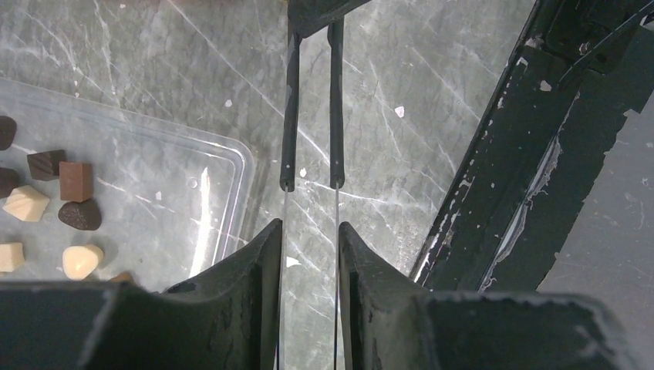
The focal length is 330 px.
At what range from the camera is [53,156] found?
0.305m

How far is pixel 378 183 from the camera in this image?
0.316 m

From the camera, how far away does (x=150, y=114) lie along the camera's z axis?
0.313 m

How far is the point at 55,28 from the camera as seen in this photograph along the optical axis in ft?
1.006

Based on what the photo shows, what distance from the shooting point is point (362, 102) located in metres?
0.308

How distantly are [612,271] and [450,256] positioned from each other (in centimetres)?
15.7

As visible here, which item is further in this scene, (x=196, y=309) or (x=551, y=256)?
(x=551, y=256)

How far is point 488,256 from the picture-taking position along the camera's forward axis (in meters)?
0.319

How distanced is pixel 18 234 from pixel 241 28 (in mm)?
299

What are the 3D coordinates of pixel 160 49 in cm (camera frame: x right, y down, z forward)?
(-15.4, -12.8, 30.7)

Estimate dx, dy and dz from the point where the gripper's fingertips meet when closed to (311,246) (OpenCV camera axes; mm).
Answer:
(-8, 40, 174)

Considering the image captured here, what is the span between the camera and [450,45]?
301mm

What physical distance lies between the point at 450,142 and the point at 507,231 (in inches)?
3.99

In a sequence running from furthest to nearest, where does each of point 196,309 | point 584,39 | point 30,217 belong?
point 30,217 → point 584,39 → point 196,309

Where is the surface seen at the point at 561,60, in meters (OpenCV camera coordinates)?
(0.213, -0.115, 0.298)

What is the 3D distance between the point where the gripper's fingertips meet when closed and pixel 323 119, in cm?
18.0

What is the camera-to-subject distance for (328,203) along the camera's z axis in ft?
1.046

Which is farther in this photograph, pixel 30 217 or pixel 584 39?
pixel 30 217

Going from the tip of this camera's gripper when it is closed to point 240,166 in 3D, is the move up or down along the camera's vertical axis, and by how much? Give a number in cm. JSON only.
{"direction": "up", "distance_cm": 3.7}

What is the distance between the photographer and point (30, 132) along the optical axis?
12.47 inches

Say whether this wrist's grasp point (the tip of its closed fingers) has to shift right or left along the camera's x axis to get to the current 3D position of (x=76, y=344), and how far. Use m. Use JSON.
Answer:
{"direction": "left", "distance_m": 0.018}

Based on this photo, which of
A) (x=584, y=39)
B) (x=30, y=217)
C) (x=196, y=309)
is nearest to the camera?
(x=196, y=309)

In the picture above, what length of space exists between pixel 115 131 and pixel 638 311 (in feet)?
1.760

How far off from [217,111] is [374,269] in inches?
10.51

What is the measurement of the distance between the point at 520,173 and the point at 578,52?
116mm

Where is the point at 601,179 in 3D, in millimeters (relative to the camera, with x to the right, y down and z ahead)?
(257, -7, 307)
